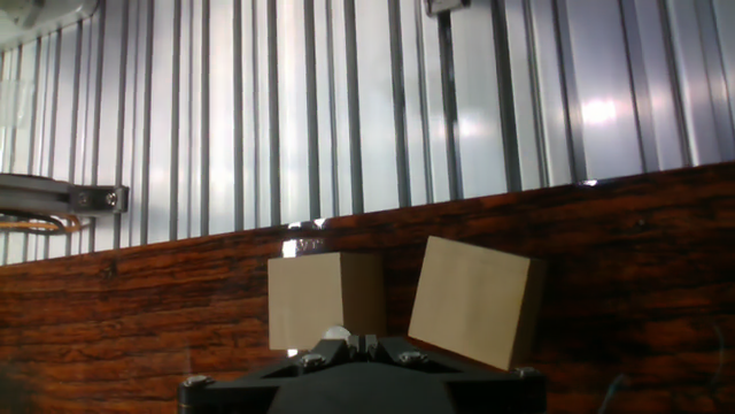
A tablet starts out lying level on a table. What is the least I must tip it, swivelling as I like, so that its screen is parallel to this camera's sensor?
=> about 29°
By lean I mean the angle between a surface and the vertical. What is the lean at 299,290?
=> about 89°
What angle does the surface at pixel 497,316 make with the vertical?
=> about 88°
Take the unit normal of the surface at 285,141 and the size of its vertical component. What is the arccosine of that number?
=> about 0°
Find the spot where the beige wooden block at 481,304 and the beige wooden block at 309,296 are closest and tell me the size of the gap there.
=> about 4.3 centimeters
